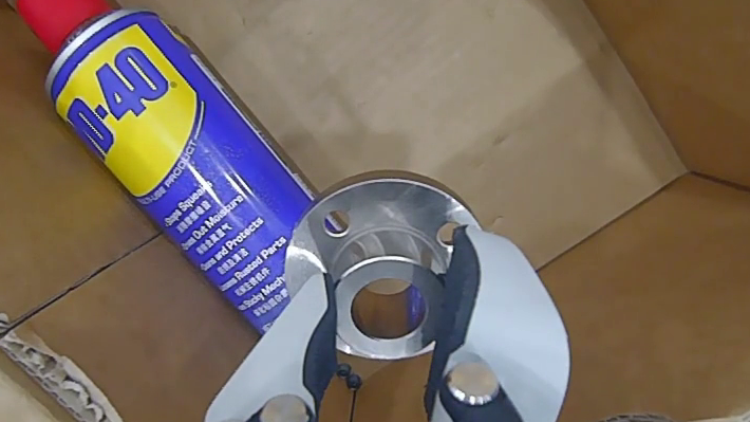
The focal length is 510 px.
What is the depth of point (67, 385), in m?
0.149
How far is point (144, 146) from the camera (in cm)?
20.4
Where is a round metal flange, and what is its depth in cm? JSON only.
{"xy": [380, 231], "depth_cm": 12.6}
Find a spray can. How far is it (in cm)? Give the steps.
Location: (131, 87)
Edges: (119, 179), (222, 88)
Size in pixels = √((222 − 119)² + (179 − 88)²) = 137 px
True size ≈ 5.8 cm
Distance from the camera = focal length × true size / size in pixels = 510 × 5.8 / 137 = 21.6 cm
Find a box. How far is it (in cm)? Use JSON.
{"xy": [704, 17], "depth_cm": 15.6}
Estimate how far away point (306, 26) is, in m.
0.241
